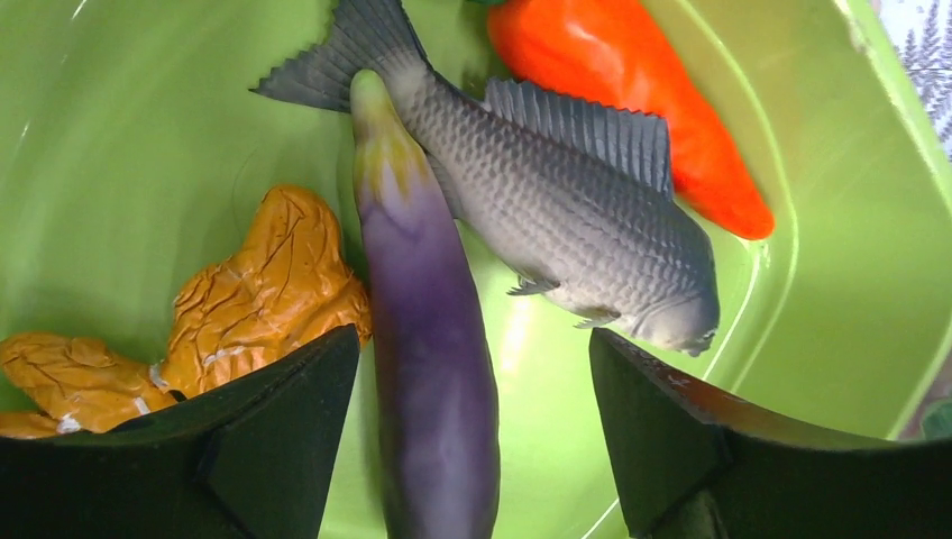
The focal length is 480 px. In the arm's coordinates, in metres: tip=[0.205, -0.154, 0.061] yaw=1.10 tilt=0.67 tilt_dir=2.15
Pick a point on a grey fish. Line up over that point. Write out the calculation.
Grey fish: pixel (550, 162)
Going straight down, the gripper lands at: (455, 317)
Offset right in the image ≈ 0.036 m
Offset up in the image ≈ 0.050 m
Image right, in the arm's axes = (cos(yaw), sin(yaw)) = (cos(1.10), sin(1.10)) = (0.454, 0.891)
Image up, in the arm's axes = (-sin(yaw), cos(yaw)) = (-0.891, 0.454)
Move = offset right × image right + offset up × image up = 0.036 × (0.454, 0.891) + 0.050 × (-0.891, 0.454) = (-0.028, 0.055) m
New position = tip + move = (0.205, -0.154) + (-0.028, 0.055) = (0.177, -0.099) m
Distance to move = √((-0.028)² + 0.055²) = 0.062 m
Lined up before moving (within 0.02 m)? 0.062 ≥ 0.02, so no
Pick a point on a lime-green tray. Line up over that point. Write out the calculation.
Lime-green tray: pixel (147, 152)
Going straight down, the gripper lands at: (455, 317)
Offset right in the image ≈ -0.088 m
Offset up in the image ≈ 0.054 m
Image right, in the arm's axes = (cos(yaw), sin(yaw)) = (cos(1.10), sin(1.10)) = (0.454, 0.891)
Image up, in the arm's axes = (-sin(yaw), cos(yaw)) = (-0.891, 0.454)
Move = offset right × image right + offset up × image up = -0.088 × (0.454, 0.891) + 0.054 × (-0.891, 0.454) = (-0.088, -0.054) m
New position = tip + move = (0.205, -0.154) + (-0.088, -0.054) = (0.117, -0.208) m
Distance to move = √((-0.088)² + (-0.054)²) = 0.103 m
Lined up before moving (within 0.02 m)? 0.103 ≥ 0.02, so no
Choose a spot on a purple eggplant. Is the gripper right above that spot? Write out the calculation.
Purple eggplant: pixel (438, 392)
Going straight down, the gripper lands at: (455, 317)
Offset right in the image ≈ -0.007 m
Offset up in the image ≈ -0.025 m
Image right, in the arm's axes = (cos(yaw), sin(yaw)) = (cos(1.10), sin(1.10)) = (0.454, 0.891)
Image up, in the arm's axes = (-sin(yaw), cos(yaw)) = (-0.891, 0.454)
Move = offset right × image right + offset up × image up = -0.007 × (0.454, 0.891) + (-0.025) × (-0.891, 0.454) = (0.019, -0.018) m
New position = tip + move = (0.205, -0.154) + (0.019, -0.018) = (0.224, -0.172) m
Distance to move = √(0.019² + (-0.018)²) = 0.026 m
Lined up (within 0.02 m)? 0.026 ≥ 0.02, so no
